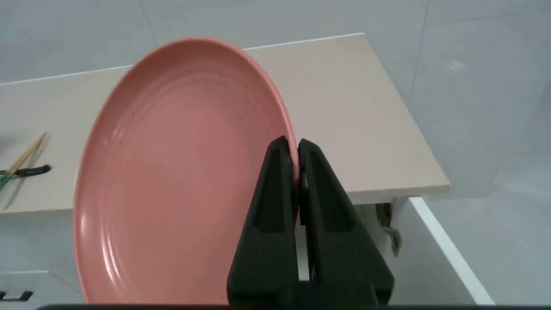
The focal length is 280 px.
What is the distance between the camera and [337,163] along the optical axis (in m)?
0.46

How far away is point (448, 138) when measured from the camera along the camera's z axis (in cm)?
111.0

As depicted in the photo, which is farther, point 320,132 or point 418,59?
point 418,59

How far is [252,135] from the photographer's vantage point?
5.82 inches

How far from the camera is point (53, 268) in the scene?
2.179 ft

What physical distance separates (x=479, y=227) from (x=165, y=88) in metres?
1.38

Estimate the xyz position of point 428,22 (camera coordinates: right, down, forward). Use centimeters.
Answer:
(44.7, -38.7, 79.9)

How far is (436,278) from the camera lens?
36.7cm

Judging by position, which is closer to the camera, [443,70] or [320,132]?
[320,132]

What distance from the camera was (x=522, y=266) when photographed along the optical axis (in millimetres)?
1026

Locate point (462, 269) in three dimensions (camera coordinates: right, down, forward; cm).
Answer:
(21.9, 13.1, 32.1)

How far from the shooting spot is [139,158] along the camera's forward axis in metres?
0.19

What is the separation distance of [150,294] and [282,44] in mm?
824

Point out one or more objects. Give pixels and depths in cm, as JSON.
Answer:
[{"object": "plate", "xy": [173, 164], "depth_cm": 17.8}]

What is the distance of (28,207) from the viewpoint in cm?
49.2

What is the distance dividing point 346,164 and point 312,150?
358 millimetres

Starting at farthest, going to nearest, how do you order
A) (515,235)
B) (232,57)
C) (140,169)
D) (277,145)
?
(515,235) → (140,169) → (232,57) → (277,145)

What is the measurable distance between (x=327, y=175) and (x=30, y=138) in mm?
833
